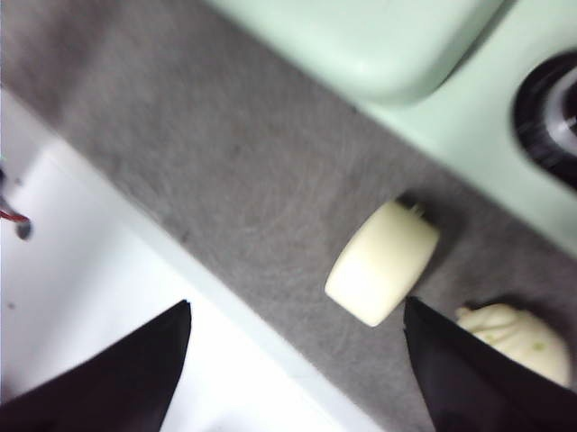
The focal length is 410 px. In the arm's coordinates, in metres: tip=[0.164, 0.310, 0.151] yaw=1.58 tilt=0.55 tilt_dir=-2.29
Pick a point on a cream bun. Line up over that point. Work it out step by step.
Cream bun: at (380, 261)
Spot straight below the gripper: (368, 272)
Gap right in the image ≈ 0.006 m
Gap up in the image ≈ 0.006 m
Image right, in the arm's axes = (cos(yaw), sin(yaw)) = (cos(1.58), sin(1.58)) = (-0.009, 1.000)
Image up, in the arm's axes = (-sin(yaw), cos(yaw)) = (-1.000, -0.009)
Move = gap right × image right + gap up × image up = 0.006 × (-0.009, 1.000) + 0.006 × (-1.000, -0.009) = (-0.006, 0.006) m
Target = tip + move = (0.164, 0.310) + (-0.006, 0.006) = (0.158, 0.316) m
Length of the move = √((-0.006)² + 0.006²) = 0.008 m
Lined up to begin with (within 0.02 m)? 0.008 < 0.02, so yes
